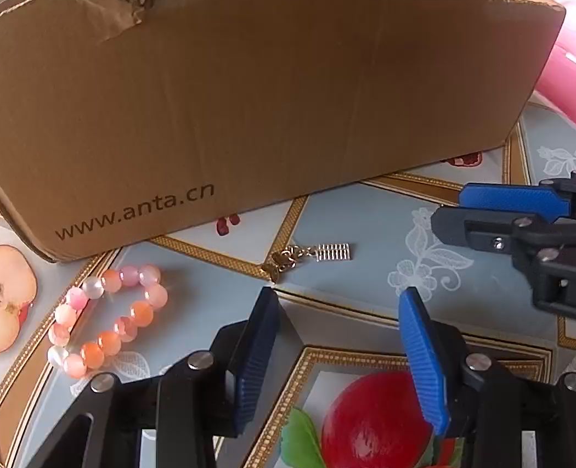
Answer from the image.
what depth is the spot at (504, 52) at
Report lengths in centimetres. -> 12.4
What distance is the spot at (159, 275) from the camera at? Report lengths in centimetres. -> 13.4
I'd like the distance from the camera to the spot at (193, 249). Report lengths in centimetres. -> 14.8
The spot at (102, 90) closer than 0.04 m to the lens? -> No.
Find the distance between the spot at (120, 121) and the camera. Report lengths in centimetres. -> 9.9
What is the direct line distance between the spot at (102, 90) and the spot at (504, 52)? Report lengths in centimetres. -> 17.4
